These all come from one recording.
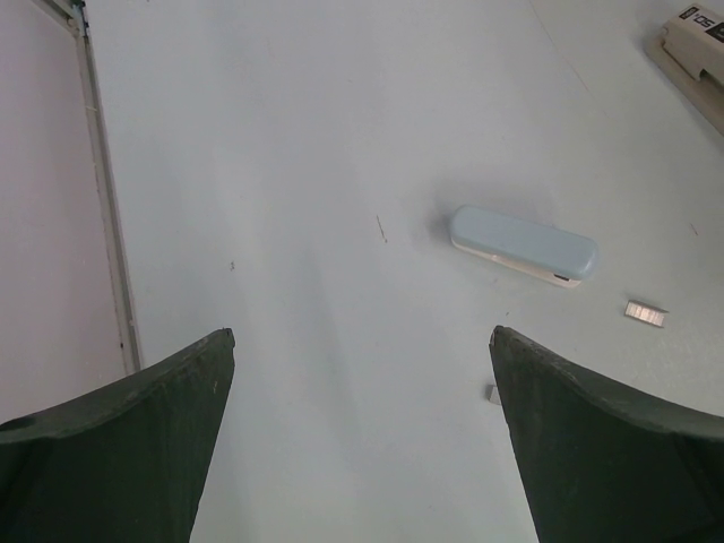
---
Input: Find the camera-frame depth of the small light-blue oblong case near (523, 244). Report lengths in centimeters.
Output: 31.4 centimeters.
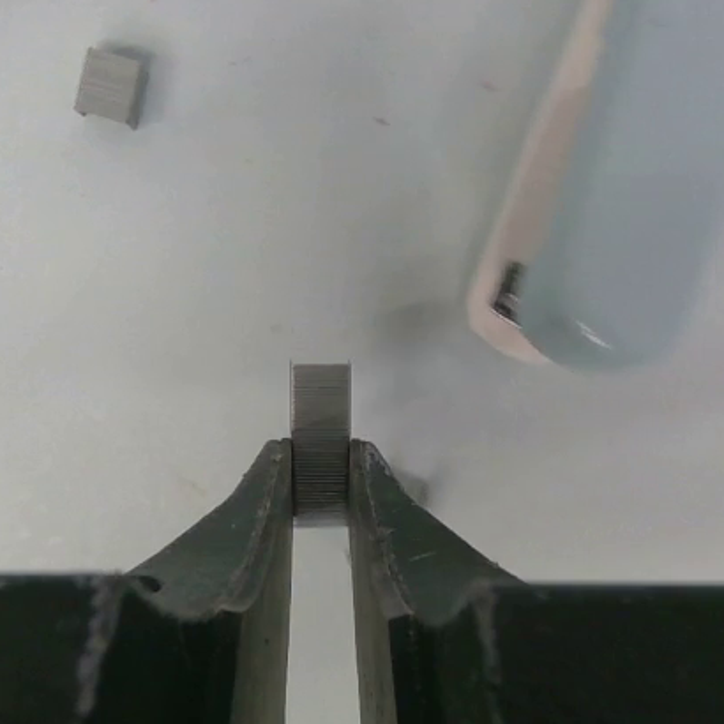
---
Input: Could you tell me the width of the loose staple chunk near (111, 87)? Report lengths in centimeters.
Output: 1.4 centimeters.
